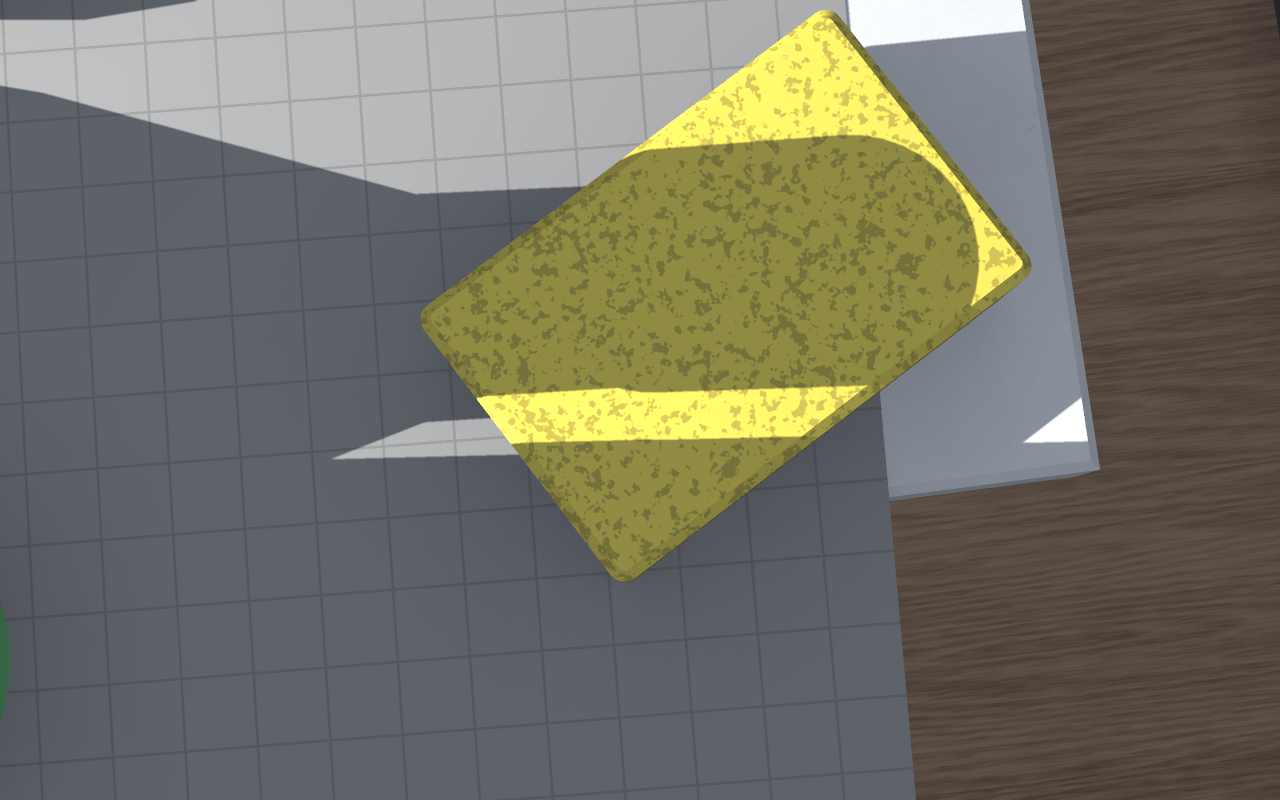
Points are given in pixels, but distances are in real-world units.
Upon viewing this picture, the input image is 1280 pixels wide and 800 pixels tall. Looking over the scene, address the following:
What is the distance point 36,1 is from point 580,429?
145mm

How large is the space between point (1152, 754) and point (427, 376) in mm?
735

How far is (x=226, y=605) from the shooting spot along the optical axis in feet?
1.350

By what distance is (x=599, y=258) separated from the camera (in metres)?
0.386

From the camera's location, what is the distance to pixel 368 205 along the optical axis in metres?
0.419

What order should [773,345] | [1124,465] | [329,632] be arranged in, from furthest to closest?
[1124,465] > [329,632] > [773,345]

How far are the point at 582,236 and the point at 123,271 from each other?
97 mm

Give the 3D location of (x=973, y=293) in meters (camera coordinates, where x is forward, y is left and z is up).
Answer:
(0.385, -0.061, 0.020)

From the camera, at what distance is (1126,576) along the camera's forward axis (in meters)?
1.069

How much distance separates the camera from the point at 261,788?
40.8cm

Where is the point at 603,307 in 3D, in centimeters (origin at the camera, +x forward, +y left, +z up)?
(38.5, 0.7, 1.7)

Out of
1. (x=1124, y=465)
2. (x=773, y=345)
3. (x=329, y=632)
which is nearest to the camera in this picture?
(x=773, y=345)

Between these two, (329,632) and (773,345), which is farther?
(329,632)

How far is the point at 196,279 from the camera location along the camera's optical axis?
1.370ft

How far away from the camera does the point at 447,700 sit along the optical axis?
0.410 meters

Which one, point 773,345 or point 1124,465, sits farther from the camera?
point 1124,465

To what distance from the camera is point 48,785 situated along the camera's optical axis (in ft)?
1.339

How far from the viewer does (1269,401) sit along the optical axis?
1078 mm

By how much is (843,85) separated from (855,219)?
0.025m

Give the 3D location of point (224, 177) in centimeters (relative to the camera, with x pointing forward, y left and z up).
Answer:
(41.9, 8.3, 4.4)

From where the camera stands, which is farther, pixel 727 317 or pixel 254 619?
pixel 254 619

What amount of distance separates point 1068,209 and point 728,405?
73.9 centimetres

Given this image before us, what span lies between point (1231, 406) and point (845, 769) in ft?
2.368
